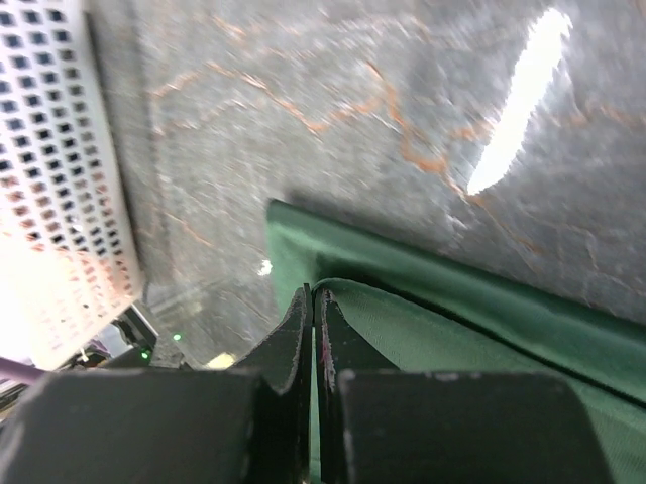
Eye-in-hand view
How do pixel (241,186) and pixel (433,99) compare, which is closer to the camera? pixel (433,99)
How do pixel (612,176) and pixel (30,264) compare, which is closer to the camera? pixel (612,176)
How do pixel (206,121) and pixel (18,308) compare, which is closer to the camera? pixel (206,121)
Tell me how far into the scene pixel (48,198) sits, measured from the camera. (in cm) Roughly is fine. around 26 centimetres
